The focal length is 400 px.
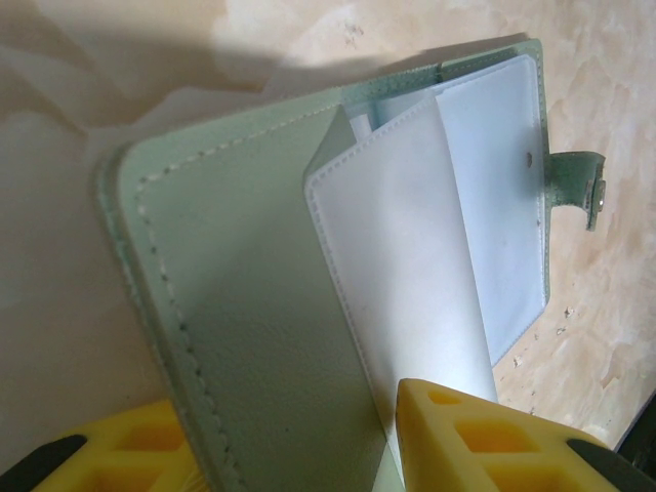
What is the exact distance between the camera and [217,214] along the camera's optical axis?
5.6 cm

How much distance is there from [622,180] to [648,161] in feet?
0.12

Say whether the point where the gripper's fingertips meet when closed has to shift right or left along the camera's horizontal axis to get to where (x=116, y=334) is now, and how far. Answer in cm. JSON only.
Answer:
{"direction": "left", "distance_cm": 3.9}

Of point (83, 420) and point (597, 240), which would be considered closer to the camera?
point (83, 420)

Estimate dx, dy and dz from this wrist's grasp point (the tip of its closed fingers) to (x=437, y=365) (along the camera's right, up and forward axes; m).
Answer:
(0.029, 0.005, 0.009)

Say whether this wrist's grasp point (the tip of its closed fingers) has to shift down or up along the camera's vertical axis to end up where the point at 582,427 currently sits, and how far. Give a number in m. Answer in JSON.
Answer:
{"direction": "down", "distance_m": 0.071}

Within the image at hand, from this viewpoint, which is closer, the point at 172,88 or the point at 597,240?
the point at 172,88

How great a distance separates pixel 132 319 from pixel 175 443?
2.4 centimetres

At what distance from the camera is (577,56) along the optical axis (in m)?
0.16

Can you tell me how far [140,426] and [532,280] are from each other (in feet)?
0.46

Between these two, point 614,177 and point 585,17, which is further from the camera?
point 614,177

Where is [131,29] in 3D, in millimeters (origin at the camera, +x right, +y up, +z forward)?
(-32, 37, 68)

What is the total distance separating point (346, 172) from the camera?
0.245ft

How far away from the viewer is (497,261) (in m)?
0.13

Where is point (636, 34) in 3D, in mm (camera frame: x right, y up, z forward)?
(149, 102, 190)

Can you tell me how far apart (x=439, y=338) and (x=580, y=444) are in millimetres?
42

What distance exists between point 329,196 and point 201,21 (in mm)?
41

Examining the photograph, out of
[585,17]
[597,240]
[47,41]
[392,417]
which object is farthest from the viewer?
[597,240]

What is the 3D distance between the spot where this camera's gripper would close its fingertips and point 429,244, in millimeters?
43

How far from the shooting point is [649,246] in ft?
0.83

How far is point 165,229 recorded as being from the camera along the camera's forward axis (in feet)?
0.17

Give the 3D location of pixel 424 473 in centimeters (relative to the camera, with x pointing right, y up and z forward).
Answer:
(1.8, -3.9, 7.0)

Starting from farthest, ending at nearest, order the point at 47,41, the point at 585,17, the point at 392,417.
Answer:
the point at 585,17 → the point at 392,417 → the point at 47,41

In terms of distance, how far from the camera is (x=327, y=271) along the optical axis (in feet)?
0.24

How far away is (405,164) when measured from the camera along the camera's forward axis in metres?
0.09

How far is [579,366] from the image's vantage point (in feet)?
0.71

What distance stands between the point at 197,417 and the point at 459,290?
0.250ft
